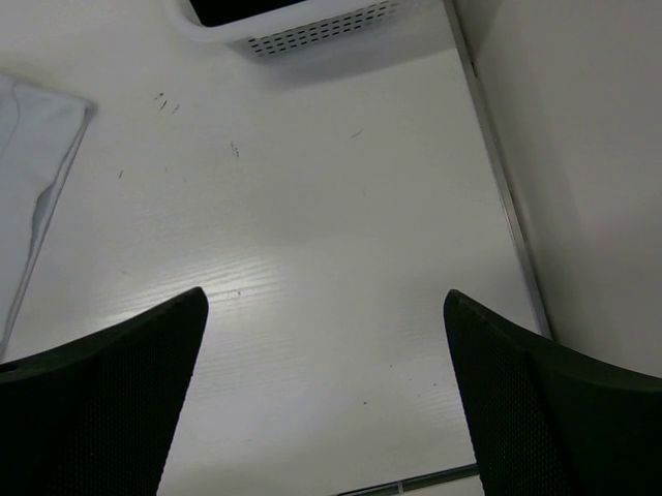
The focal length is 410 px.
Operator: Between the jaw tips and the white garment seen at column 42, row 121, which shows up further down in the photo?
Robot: The jaw tips
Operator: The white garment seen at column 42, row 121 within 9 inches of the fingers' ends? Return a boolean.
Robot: False
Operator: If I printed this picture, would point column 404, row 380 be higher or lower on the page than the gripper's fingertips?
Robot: Lower
